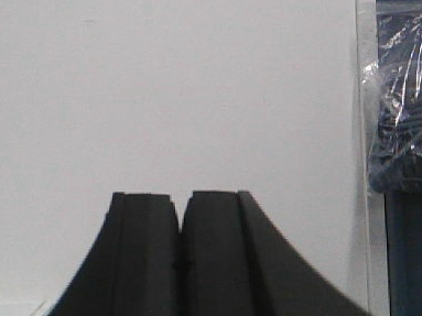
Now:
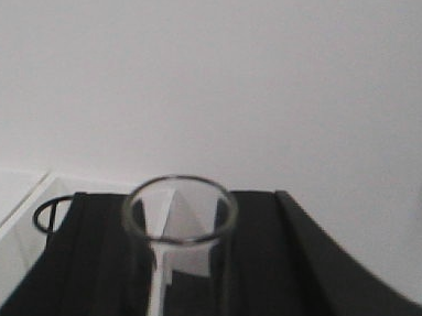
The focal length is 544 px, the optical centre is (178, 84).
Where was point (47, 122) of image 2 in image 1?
[44, 256]
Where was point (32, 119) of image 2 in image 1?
[31, 255]
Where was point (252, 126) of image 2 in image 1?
hidden
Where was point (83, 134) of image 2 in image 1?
[73, 264]
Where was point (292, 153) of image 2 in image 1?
hidden
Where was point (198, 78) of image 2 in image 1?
hidden
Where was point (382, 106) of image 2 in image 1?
[304, 215]
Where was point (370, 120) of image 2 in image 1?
[297, 227]
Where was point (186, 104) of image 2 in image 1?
hidden
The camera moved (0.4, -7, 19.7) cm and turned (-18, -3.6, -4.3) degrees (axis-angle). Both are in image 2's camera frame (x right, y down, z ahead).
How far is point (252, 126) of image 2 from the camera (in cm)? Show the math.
Same point in image 1: hidden, so can't triangulate
Depth by eye ≈ 62.1 cm
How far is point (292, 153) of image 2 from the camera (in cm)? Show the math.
Same point in image 1: hidden, so can't triangulate
Depth by eye ≈ 62.1 cm
